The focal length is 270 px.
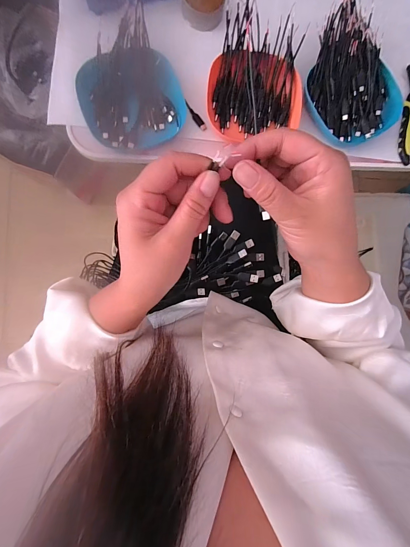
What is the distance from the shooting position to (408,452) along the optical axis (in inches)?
7.41

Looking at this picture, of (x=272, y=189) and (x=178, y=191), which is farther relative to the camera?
(x=178, y=191)

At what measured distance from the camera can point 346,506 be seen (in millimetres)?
153

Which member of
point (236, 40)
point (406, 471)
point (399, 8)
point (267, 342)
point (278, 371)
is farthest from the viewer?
point (399, 8)

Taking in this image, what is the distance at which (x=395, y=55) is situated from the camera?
1.489 feet

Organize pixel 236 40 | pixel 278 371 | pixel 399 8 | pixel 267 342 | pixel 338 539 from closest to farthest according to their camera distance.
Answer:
pixel 338 539 → pixel 278 371 → pixel 267 342 → pixel 236 40 → pixel 399 8

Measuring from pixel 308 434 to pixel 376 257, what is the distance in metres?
0.909

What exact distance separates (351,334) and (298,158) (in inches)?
7.06

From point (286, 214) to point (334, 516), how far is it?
185 millimetres

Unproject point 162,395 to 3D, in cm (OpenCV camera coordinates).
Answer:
(-3.3, 9.5, 21.5)

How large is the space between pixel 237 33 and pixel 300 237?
359mm

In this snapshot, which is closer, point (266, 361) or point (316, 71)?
point (266, 361)

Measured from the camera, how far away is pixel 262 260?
1.484 ft

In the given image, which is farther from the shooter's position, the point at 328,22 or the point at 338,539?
the point at 328,22

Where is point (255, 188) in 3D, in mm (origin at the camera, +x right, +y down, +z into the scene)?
(36, -60, 195)

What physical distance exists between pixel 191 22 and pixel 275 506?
578 millimetres

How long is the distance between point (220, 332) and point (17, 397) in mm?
195

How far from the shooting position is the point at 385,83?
0.422m

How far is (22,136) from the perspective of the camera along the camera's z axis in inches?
25.01

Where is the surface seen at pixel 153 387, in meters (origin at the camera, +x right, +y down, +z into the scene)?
(-0.041, 0.091, 0.218)

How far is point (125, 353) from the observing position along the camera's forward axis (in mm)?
242

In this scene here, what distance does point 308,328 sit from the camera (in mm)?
298

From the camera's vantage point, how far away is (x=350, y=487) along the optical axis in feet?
0.521
